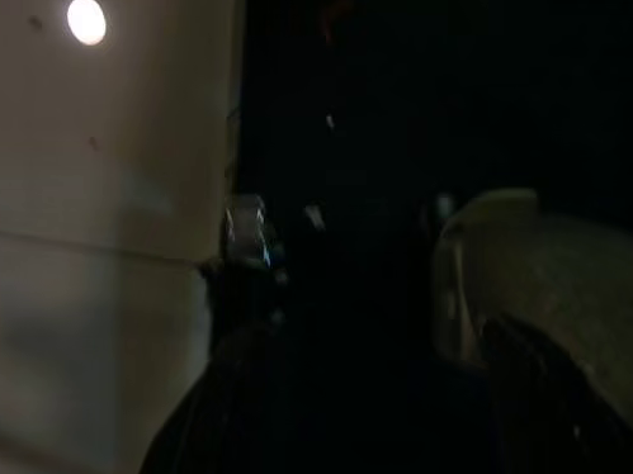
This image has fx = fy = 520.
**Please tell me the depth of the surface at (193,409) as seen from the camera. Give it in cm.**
approx. 7.9cm

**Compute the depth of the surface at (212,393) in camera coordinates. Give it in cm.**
approx. 8.2cm

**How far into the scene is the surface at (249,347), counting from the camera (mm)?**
approx. 96mm

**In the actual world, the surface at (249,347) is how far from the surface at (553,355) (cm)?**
approx. 5.5cm

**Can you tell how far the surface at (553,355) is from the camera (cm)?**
approx. 8.8cm

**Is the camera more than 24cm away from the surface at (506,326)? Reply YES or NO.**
NO

